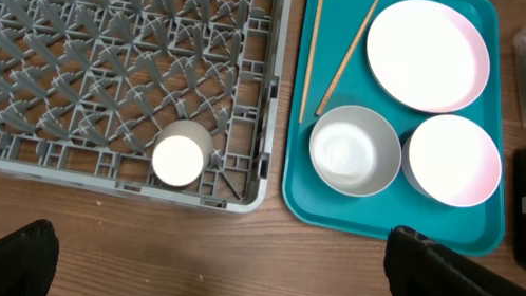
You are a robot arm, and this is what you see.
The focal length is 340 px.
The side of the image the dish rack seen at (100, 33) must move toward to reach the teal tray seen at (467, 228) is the right.
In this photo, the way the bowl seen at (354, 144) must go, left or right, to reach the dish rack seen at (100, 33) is left.
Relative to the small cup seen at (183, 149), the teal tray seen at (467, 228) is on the right in the image.
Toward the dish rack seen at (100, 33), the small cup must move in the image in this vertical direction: up.
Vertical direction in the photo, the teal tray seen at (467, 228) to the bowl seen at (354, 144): up.
